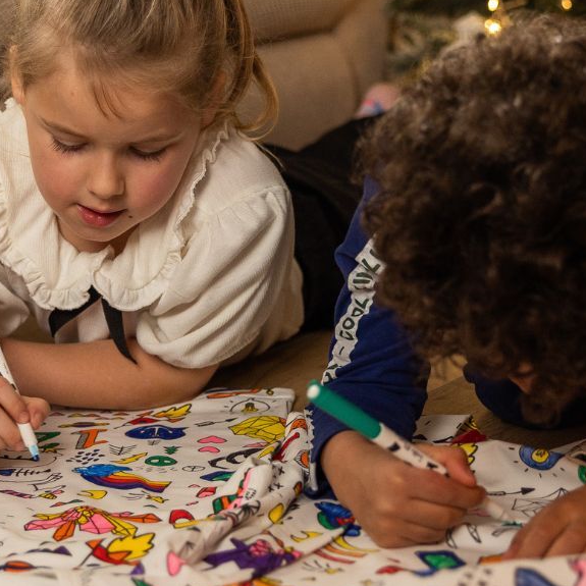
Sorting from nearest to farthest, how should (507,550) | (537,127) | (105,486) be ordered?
(537,127) < (507,550) < (105,486)

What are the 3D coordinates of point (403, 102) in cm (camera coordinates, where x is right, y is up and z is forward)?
(7, 11, 77)

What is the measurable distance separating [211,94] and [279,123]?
0.67 meters

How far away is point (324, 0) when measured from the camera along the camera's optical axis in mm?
1848

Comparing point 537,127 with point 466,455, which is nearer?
point 537,127

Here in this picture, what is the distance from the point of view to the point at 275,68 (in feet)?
5.67

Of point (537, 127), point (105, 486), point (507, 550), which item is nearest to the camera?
point (537, 127)

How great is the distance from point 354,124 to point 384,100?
227mm

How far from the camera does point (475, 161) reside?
2.25 ft

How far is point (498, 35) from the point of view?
786mm

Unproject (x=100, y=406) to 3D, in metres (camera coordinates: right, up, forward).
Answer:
(-0.17, -0.10, 1.13)

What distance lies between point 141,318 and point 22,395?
0.12 metres

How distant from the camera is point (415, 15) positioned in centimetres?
201

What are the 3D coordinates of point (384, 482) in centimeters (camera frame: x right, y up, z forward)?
(6, -12, 82)

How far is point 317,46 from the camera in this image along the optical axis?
187cm

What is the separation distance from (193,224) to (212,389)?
0.55 ft

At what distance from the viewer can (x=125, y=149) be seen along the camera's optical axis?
39.0 inches

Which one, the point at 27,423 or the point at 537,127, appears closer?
the point at 537,127

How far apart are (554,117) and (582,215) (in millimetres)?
55

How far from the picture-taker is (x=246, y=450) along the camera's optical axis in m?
1.02

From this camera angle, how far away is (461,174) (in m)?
0.69

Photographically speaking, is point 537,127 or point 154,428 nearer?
point 537,127

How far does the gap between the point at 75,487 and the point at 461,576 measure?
13.6 inches
